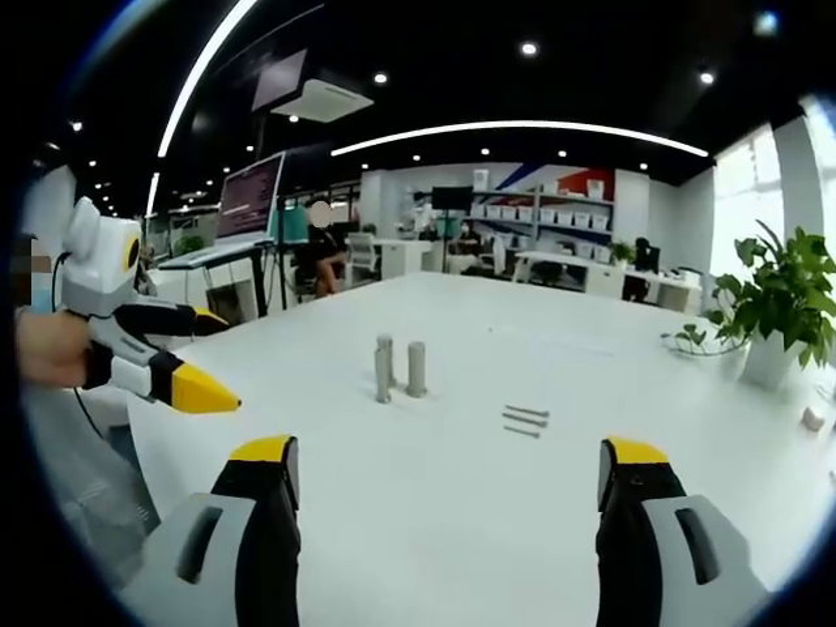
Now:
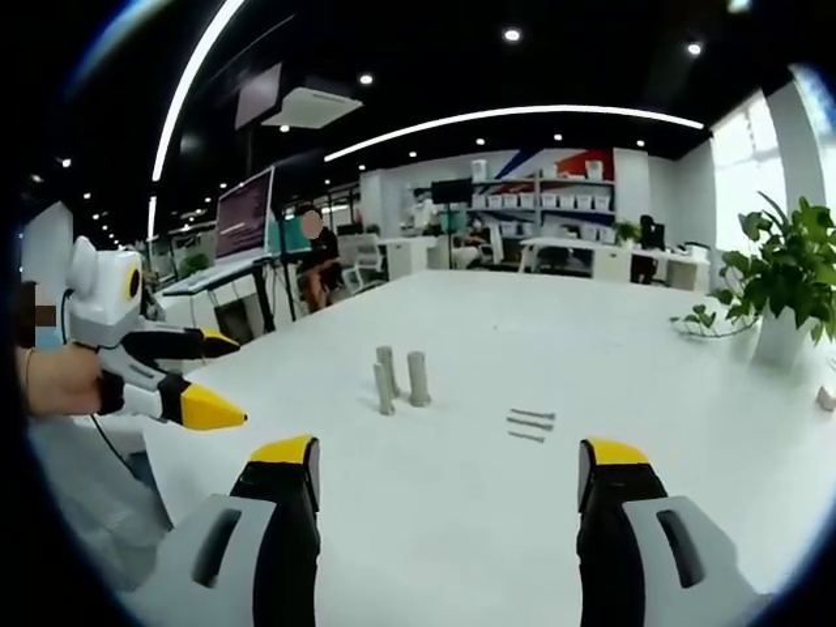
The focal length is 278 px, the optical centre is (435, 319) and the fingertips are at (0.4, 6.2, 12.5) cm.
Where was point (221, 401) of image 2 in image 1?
[214, 384]
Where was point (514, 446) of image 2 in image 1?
[509, 441]
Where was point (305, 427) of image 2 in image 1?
[294, 416]
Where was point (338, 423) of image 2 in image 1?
[333, 410]
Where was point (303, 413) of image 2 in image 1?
[297, 398]
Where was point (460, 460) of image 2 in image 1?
[456, 451]
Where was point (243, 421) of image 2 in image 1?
[237, 406]
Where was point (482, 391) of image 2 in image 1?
[478, 387]
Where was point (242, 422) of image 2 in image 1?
[235, 407]
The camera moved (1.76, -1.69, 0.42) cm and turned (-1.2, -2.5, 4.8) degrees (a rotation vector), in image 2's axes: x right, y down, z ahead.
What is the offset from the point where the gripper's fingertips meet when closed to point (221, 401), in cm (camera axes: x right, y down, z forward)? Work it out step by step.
In image 1: (214, 384)
Lens distortion: too large to triangulate
Depth by eye ≈ 13.9 cm
Right of the camera ≈ -14.3 cm
Down from the camera ≈ 5.5 cm
Offset = (right, down, depth) − fingertips = (-14.3, 5.5, 13.9) − (0.4, 6.2, 12.5) = (-14.7, -0.7, 1.4) cm
Would closing now pinch that exact spot? no
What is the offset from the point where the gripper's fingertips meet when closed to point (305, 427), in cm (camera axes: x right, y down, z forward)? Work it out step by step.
In image 1: (294, 416)
Lens distortion: too large to triangulate
Depth by eye ≈ 28.0 cm
Right of the camera ≈ -15.1 cm
Down from the camera ≈ 12.6 cm
Offset = (right, down, depth) − fingertips = (-15.1, 12.6, 28.0) − (0.4, 6.2, 12.5) = (-15.5, 6.4, 15.5) cm
Would closing now pinch that exact spot? no
